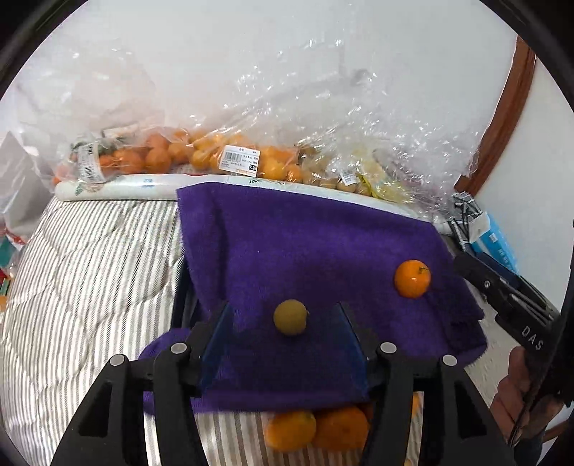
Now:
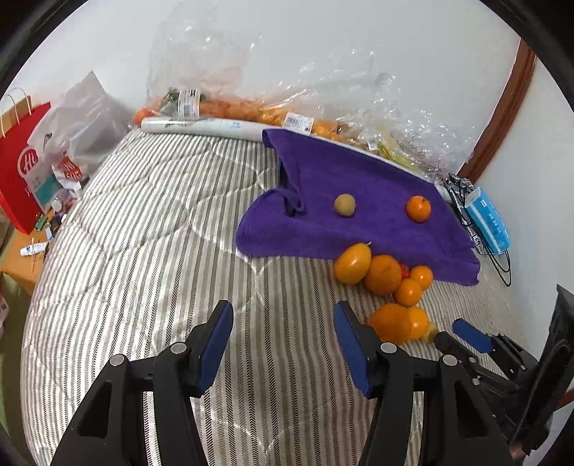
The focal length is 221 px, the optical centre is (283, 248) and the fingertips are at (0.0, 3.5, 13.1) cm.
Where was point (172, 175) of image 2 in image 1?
[75, 276]
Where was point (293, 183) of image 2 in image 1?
[204, 300]
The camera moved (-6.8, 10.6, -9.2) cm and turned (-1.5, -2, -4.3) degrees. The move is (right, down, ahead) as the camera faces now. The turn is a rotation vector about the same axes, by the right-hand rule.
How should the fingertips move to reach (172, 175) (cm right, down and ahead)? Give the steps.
Match in image 1: (75, 276)
Lens distortion: too large to triangulate
Depth by eye ≈ 25.0 cm
Right of the camera ≈ -14.4 cm
Down from the camera ≈ -9.6 cm
From the fingertips = (right, down, depth) - fingertips = (-14.4, -9.6, 25.0) - (0.0, 3.5, 13.1) = (-14.4, -13.1, 11.9) cm
Between the fingers? no
